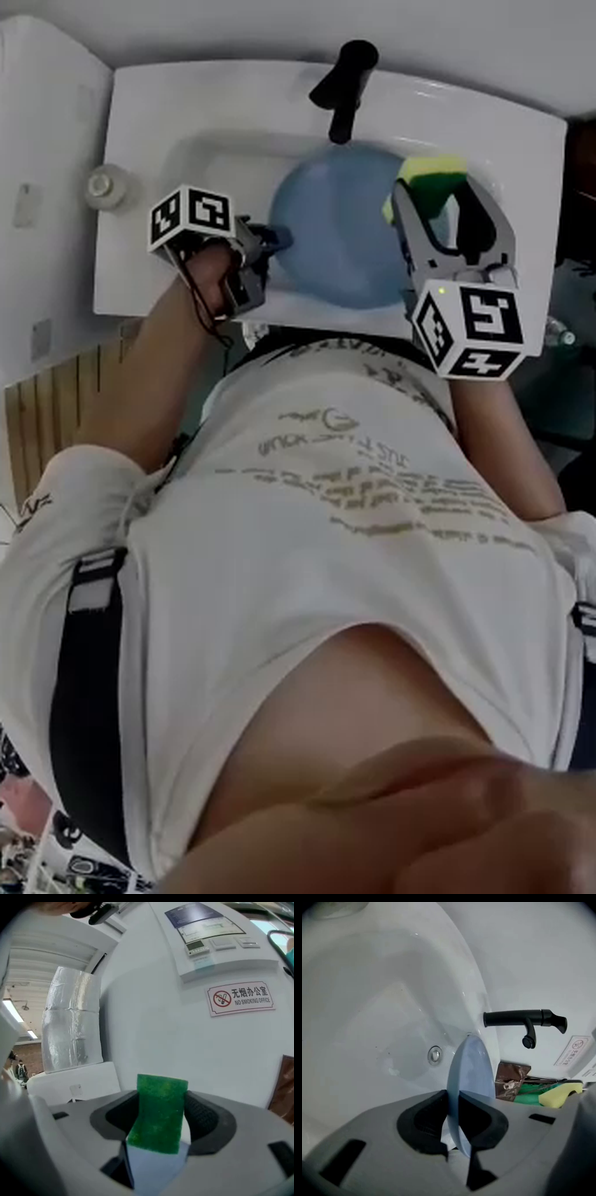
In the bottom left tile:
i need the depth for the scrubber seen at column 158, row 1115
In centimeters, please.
about 7.8 centimeters
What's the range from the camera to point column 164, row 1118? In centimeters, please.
about 7.6 centimeters
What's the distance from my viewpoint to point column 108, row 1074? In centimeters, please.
about 51.0 centimeters
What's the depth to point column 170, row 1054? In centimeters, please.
about 34.9 centimeters
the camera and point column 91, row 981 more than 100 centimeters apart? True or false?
false
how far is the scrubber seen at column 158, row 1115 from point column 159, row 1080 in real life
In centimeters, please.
about 3.8 centimeters
